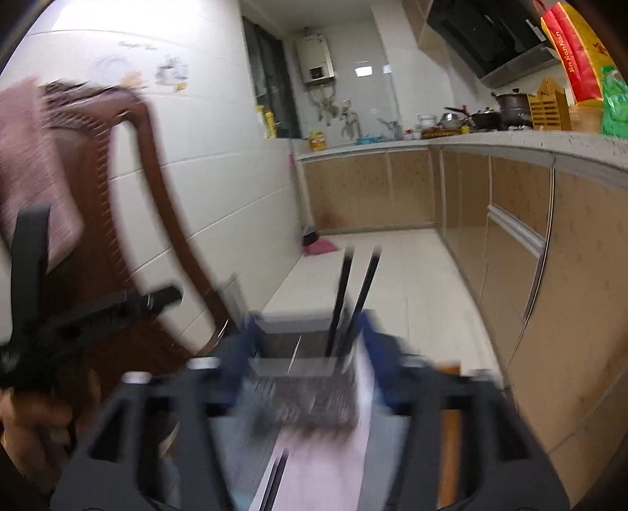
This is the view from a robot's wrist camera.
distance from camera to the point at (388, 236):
2.041 meters.
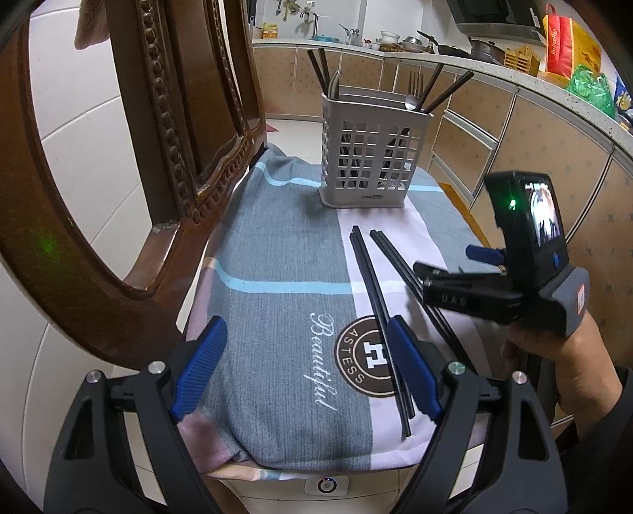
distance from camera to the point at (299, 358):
0.195 meters.
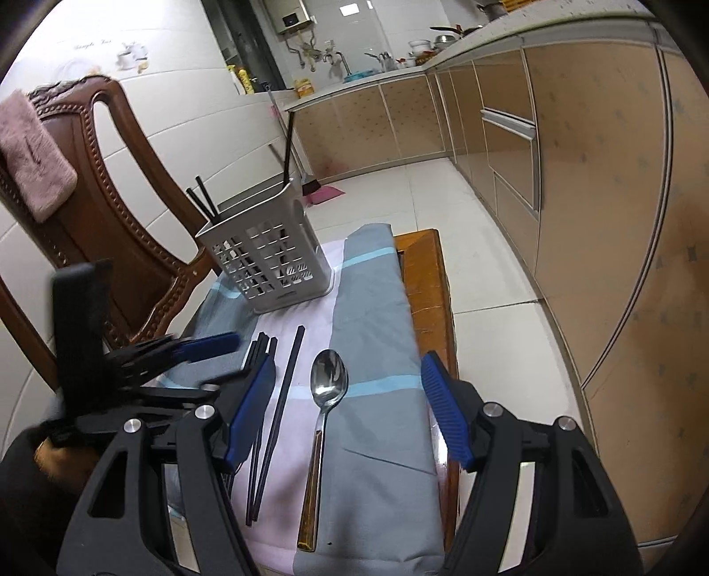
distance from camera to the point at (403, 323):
0.286 meters.
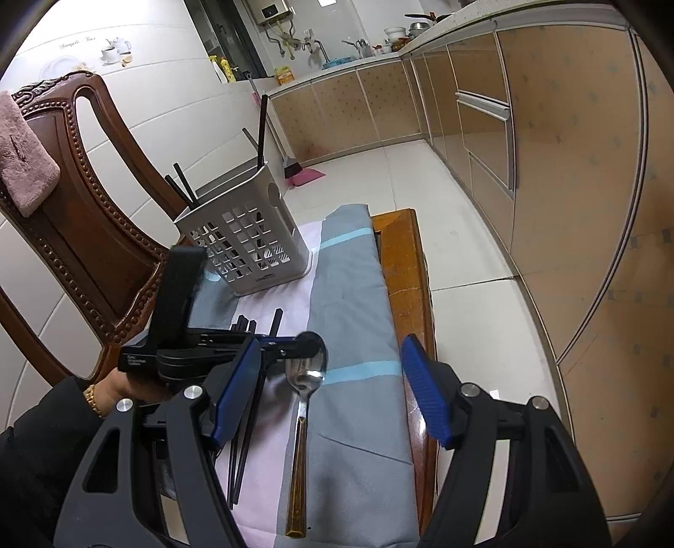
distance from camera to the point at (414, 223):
0.377 meters.
